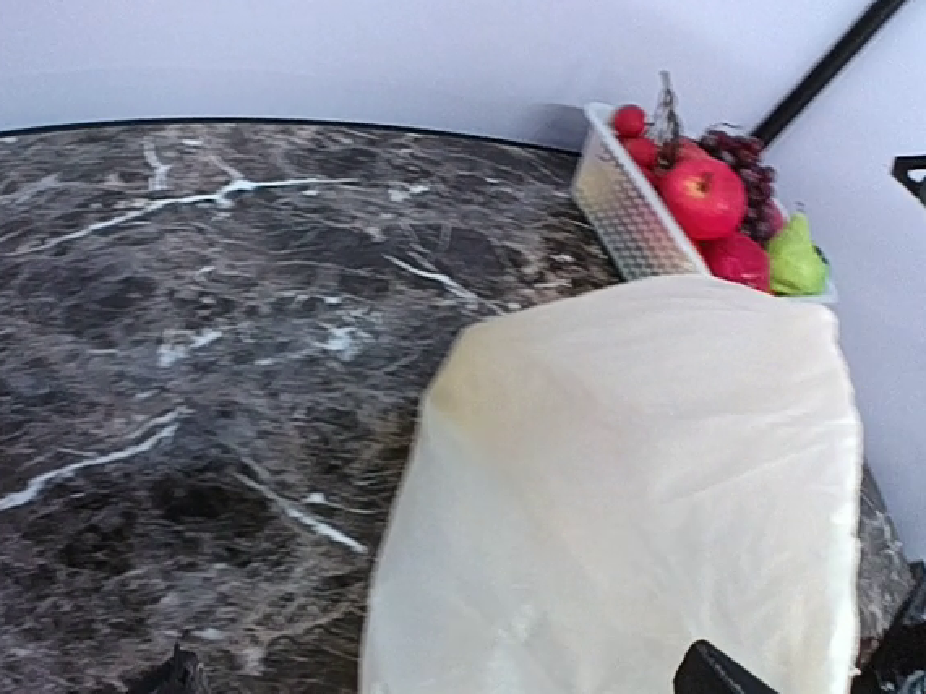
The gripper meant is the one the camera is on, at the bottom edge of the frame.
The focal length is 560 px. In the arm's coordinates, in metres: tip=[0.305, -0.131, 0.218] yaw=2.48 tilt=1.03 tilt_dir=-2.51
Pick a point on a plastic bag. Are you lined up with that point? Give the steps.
Plastic bag: at (631, 479)
Going straight down, the gripper lands at: (280, 689)
Offset right in the picture: about 0.105 m
Offset up in the picture: about 0.077 m
Picture right, in the arm's axes = (cos(yaw), sin(yaw)) = (cos(2.48), sin(2.48)) = (-0.789, 0.614)
Picture up, in the arm's axes = (-sin(yaw), cos(yaw)) = (-0.614, -0.789)
Move = offset right * picture right + offset up * picture up = 0.105 * (-0.789, 0.614) + 0.077 * (-0.614, -0.789) = (-0.130, 0.004) m
Target = tip + move = (0.305, -0.131) + (-0.130, 0.004) = (0.175, -0.127) m
Length of the move = sqrt((-0.130)^2 + 0.004^2) = 0.130 m
Lined up (within 0.02 m)? 0.130 >= 0.02, so no
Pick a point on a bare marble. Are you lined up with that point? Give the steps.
Bare marble: at (192, 325)
Going straight down, the gripper lands at: (280, 689)
Offset right in the picture: about -0.082 m
Offset up in the picture: about 0.210 m
Picture right, in the arm's axes = (cos(yaw), sin(yaw)) = (cos(2.48), sin(2.48)) = (-0.789, 0.614)
Picture up, in the arm's axes = (-sin(yaw), cos(yaw)) = (-0.614, -0.789)
Move = offset right * picture right + offset up * picture up = -0.082 * (-0.789, 0.614) + 0.210 * (-0.614, -0.789) = (-0.064, -0.216) m
Target = tip + move = (0.305, -0.131) + (-0.064, -0.216) = (0.241, -0.347) m
Length of the move = sqrt((-0.064)^2 + (-0.216)^2) = 0.225 m
Lined up (within 0.02 m)? 0.225 >= 0.02, so no
